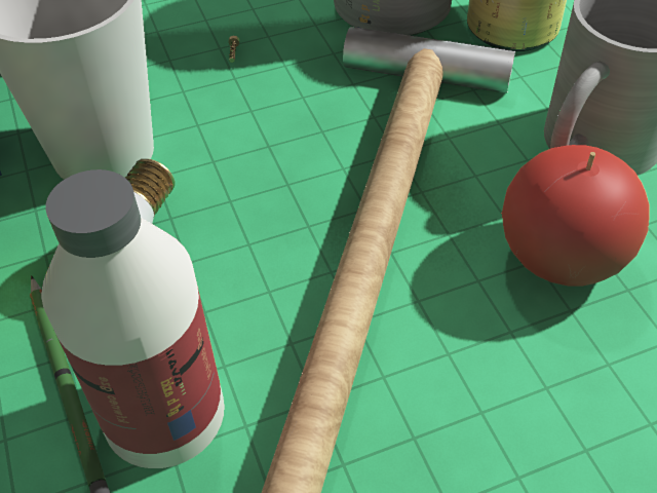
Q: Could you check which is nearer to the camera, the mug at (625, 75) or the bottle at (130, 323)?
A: bottle
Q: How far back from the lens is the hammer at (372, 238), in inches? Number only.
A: 17.4
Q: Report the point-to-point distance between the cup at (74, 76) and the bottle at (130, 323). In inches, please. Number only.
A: 7.0
